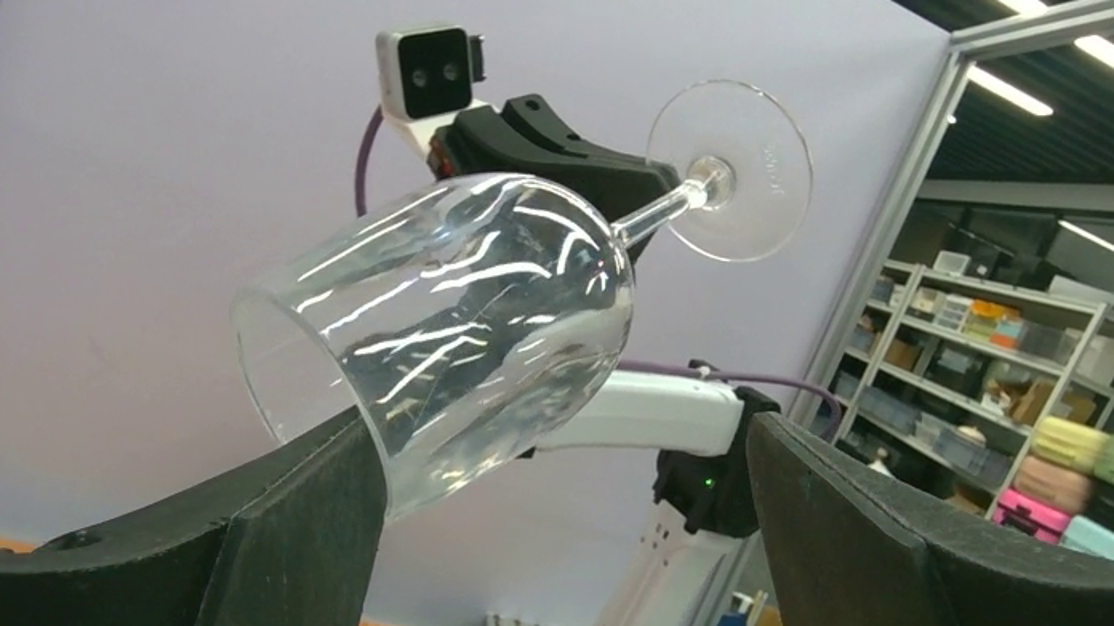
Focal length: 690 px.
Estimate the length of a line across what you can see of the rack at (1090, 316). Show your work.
Real span ≈ 117.1 cm
Opposite edges: (935, 462), (1025, 289)
Span in pixels = √((1025 − 935)² + (462 − 289)²) = 195 px
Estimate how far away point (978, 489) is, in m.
4.020
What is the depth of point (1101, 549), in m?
3.174
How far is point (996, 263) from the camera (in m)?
4.557
